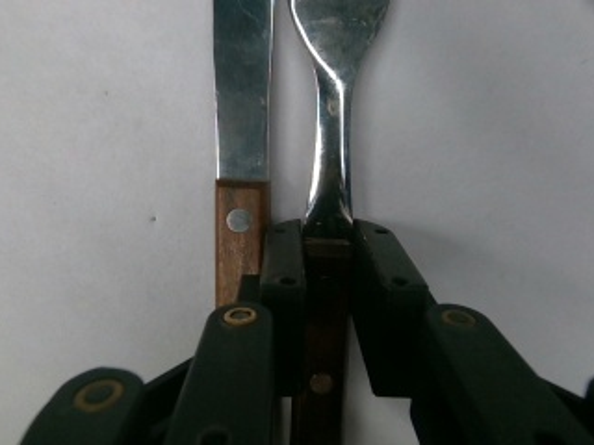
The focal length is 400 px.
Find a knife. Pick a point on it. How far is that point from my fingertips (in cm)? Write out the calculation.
Where the fingertips would meet: at (317, 253), depth ≈ 11.2 cm
Knife: at (238, 75), depth ≈ 9.8 cm
Forward = object depth - fingertip depth = 9.8 - 11.2 = -1.4 cm
Right of the fingertips ≈ -2.0 cm
Down from the fingertips ≈ -4.5 cm
Total distance = sqrt(forward^2 + right^2 + down^2) = sqrt((-1.4)^2 + (-2.0)^2 + (-4.5)^2) = 5.1 cm
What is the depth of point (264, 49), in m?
0.096
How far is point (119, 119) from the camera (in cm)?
10.3
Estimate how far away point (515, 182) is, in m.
0.102
